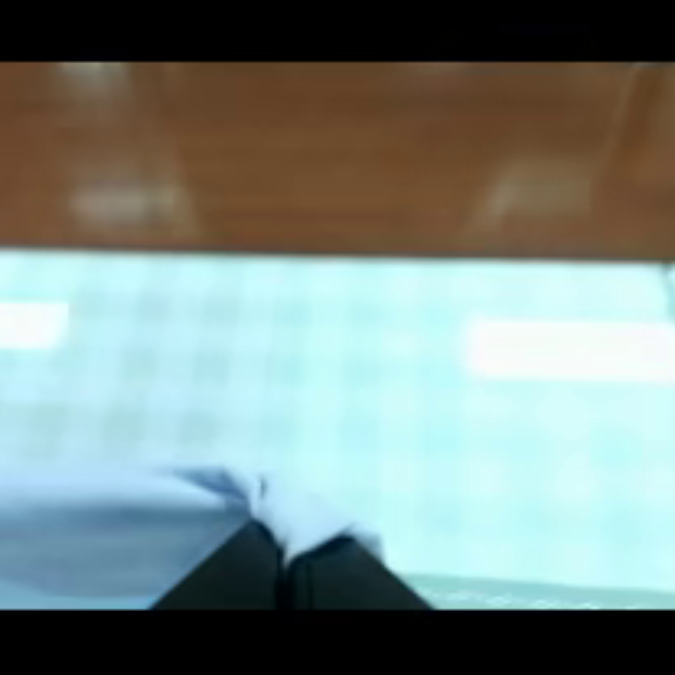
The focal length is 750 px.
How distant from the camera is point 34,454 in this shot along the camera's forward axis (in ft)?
2.405

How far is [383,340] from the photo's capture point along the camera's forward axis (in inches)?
32.31

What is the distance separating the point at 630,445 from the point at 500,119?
475 millimetres

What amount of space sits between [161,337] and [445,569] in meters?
0.394

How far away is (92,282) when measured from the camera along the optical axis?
2.876 ft

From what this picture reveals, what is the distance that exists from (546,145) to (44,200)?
0.638 metres

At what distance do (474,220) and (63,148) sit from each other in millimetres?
521

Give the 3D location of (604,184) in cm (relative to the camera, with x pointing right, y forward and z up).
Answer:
(32.3, 94.9, 18.5)

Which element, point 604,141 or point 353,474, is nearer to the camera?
point 353,474

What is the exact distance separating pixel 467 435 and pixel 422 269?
8.84 inches

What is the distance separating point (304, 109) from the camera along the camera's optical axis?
38.96 inches

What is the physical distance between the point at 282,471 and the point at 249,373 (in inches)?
4.90

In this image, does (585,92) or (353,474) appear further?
(585,92)

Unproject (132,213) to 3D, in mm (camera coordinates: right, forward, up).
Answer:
(-257, 929, 156)

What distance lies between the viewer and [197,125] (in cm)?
96.4

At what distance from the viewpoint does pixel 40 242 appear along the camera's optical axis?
2.994ft

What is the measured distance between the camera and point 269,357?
809mm

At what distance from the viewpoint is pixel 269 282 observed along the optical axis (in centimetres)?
87.4

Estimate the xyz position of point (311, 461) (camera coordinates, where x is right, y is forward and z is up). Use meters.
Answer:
(-0.025, 0.727, -0.122)

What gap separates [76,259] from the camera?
35.44 inches
